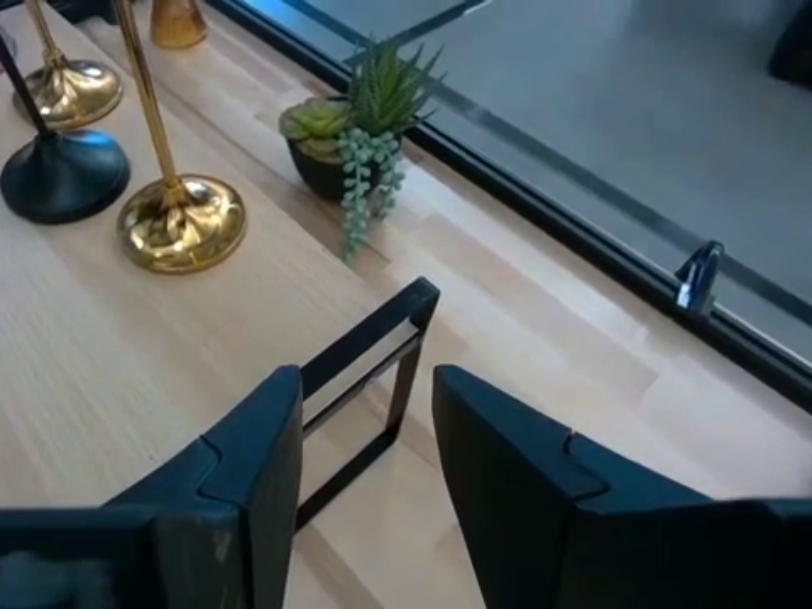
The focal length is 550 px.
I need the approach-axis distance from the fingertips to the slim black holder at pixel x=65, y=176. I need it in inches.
7.8
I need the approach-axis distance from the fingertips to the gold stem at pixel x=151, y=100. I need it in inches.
6.1
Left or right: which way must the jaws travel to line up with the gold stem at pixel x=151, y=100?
left
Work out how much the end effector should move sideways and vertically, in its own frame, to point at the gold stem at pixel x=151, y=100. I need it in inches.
left: 3.4 and up: 2.1
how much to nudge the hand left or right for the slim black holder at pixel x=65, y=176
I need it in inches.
left: 5.9
